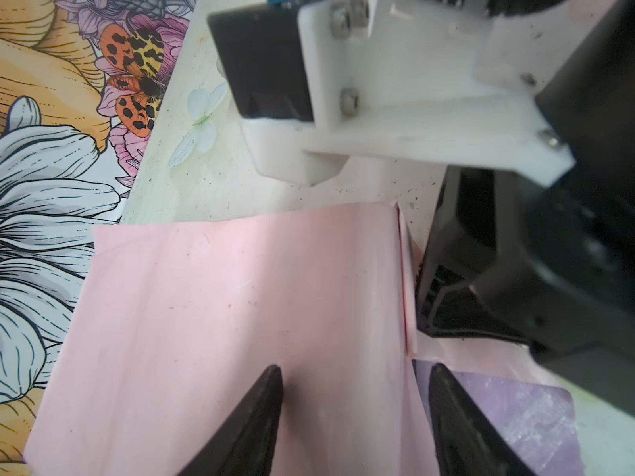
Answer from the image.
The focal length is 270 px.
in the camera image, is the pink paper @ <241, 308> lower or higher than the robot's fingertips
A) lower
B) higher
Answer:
B
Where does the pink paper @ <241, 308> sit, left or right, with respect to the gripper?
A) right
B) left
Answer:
B
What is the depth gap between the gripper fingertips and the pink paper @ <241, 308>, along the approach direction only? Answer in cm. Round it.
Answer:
3cm
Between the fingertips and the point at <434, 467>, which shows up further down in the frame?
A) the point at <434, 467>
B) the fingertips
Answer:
A
